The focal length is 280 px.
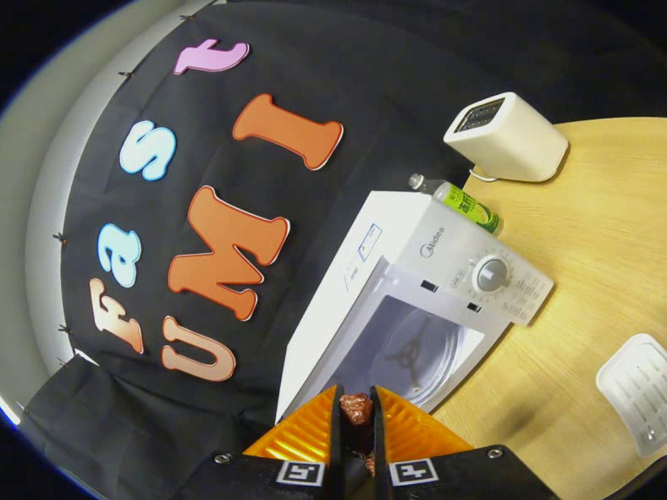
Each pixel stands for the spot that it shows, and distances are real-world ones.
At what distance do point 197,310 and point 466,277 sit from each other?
2.667 feet

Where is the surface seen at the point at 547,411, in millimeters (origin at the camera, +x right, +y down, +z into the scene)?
(245, 210, 179)

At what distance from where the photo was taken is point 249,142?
2.249 feet

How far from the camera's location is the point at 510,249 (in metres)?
0.25

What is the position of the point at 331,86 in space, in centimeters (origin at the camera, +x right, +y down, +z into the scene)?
(-1.8, -54.8, 65.6)

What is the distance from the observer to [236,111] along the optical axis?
25.98 inches

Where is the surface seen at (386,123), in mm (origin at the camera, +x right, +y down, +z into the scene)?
(145, -419, 692)

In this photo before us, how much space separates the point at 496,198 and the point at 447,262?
39.7 cm

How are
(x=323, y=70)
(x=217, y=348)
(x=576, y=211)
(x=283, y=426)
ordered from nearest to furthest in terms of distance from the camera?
1. (x=283, y=426)
2. (x=576, y=211)
3. (x=323, y=70)
4. (x=217, y=348)

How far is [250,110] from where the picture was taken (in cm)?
66.3

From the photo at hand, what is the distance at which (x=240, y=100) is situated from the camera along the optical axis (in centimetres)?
65.2

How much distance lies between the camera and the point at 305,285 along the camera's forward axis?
78.7 cm

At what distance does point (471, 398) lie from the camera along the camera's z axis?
31.6 centimetres

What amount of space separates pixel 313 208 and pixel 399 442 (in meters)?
0.70

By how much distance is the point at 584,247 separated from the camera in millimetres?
244

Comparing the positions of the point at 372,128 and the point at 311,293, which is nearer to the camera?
the point at 372,128

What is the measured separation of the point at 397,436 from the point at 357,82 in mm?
868

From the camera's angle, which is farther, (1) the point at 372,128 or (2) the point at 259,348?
(2) the point at 259,348

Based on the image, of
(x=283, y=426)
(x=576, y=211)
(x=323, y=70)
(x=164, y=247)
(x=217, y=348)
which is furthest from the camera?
(x=217, y=348)

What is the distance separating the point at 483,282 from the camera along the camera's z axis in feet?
0.84

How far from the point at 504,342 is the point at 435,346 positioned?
0.12 metres

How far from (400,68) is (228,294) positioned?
3.131 ft
